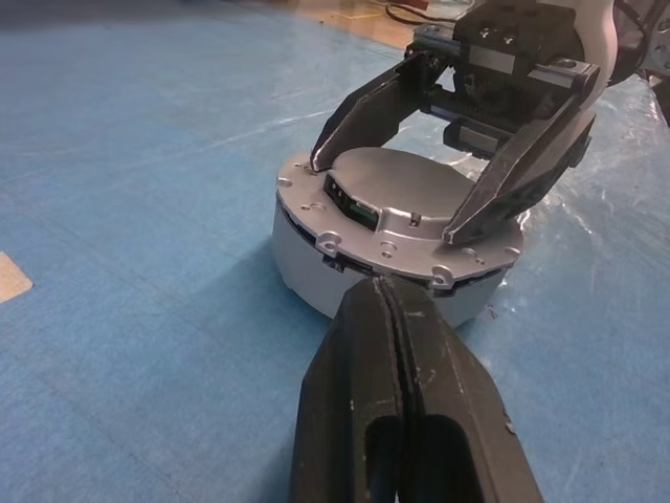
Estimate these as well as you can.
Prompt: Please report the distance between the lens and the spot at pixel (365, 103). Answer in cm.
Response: 16.6 centimeters

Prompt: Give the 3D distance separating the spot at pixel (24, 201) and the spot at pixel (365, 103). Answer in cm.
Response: 15.4 centimeters

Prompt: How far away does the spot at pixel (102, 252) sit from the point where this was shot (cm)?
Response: 16.3 centimeters

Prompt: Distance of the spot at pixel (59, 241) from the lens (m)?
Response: 0.163 meters

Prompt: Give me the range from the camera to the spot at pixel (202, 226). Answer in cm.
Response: 18.7 centimeters

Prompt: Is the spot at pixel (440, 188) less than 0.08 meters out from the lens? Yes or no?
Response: no

